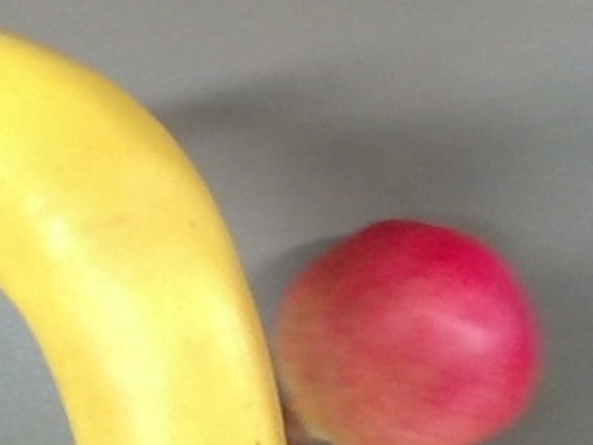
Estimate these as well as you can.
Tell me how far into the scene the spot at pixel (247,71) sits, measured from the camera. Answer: 29.8 centimetres
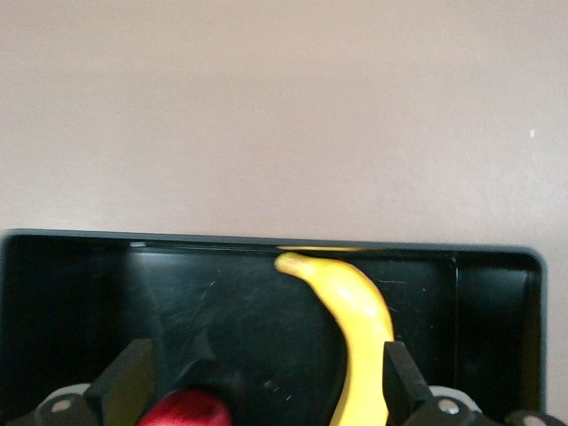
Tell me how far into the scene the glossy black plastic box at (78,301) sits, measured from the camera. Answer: 30.2 centimetres
